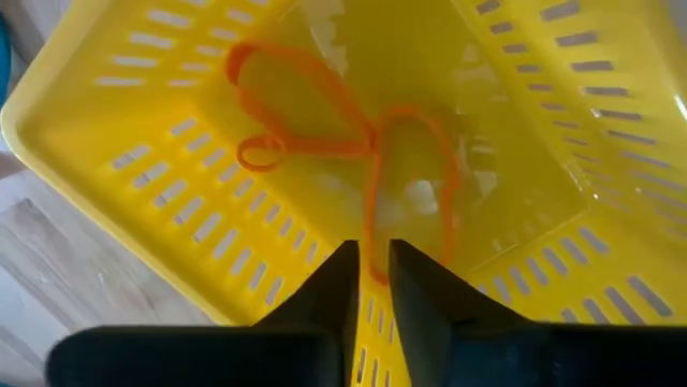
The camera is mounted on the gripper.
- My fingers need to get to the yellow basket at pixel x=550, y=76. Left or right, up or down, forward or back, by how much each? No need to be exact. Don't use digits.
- Right: four centimetres; up: five centimetres; forward: zero centimetres.
